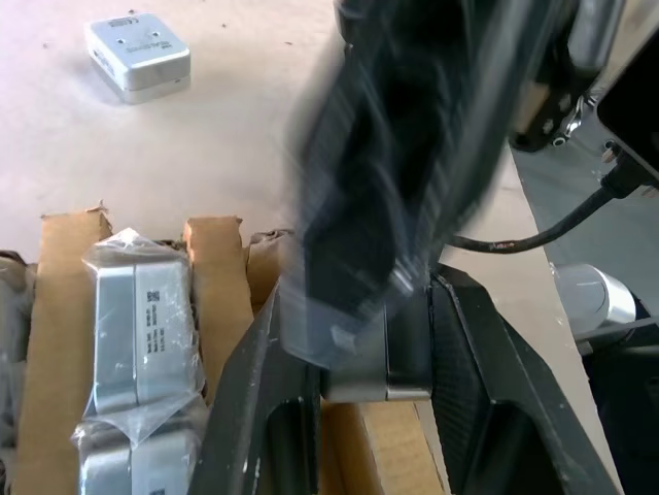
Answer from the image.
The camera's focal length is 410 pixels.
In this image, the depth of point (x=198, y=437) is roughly 10 centimeters.
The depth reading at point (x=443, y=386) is 7 centimeters.
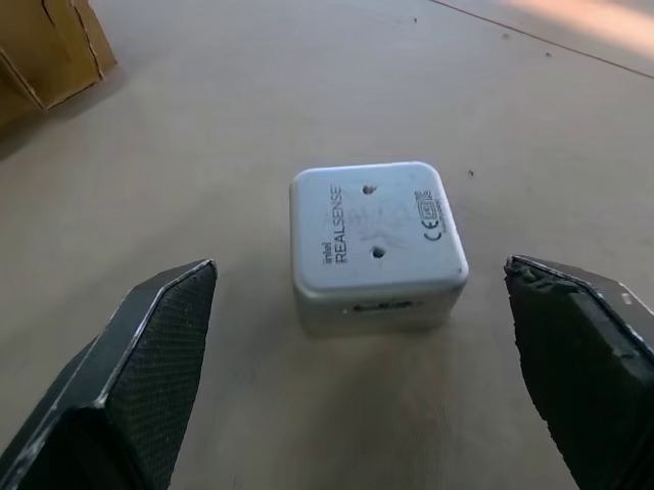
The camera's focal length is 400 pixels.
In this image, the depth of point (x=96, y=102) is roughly 16 centimeters.
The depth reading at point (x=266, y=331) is 10 centimeters.
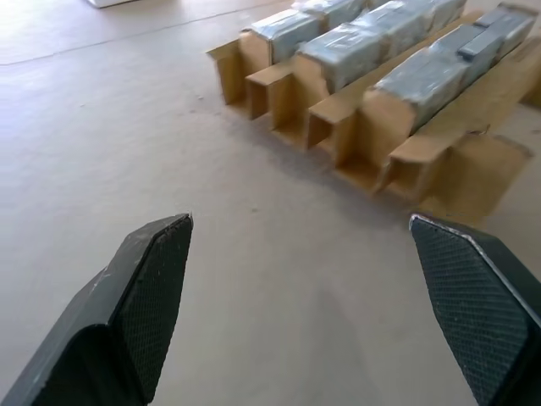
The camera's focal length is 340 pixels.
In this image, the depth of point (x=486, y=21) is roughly 18 centimeters.
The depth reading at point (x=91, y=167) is 18 centimeters.
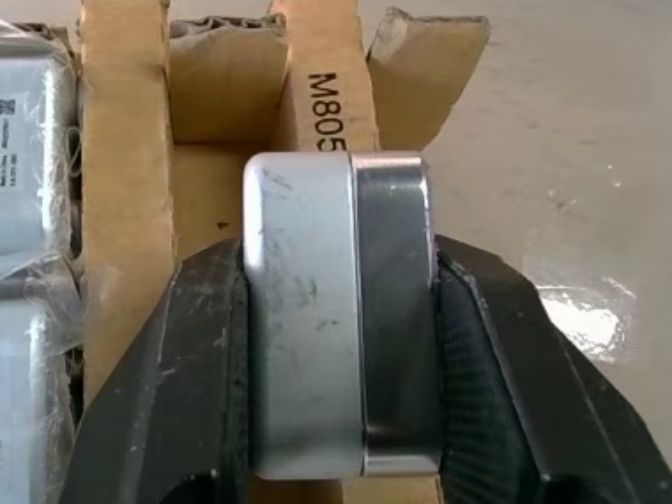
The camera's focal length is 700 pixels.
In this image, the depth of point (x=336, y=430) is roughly 8 centimeters.
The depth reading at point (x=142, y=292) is 12 centimeters.
